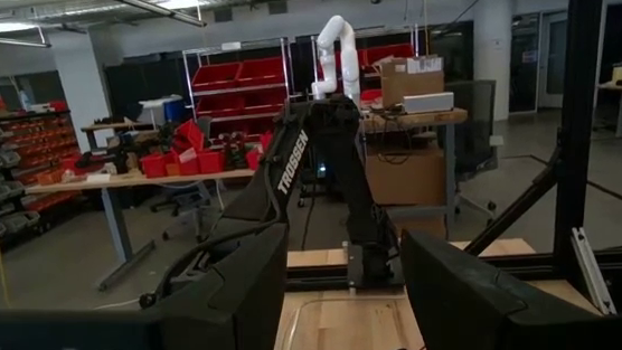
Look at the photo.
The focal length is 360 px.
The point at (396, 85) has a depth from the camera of 2.52 m.
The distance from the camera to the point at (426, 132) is 2.56 m.
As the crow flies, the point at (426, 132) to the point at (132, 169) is 2.14 m.
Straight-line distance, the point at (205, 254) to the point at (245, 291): 0.34 m.
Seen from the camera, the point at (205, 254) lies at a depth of 0.39 m.
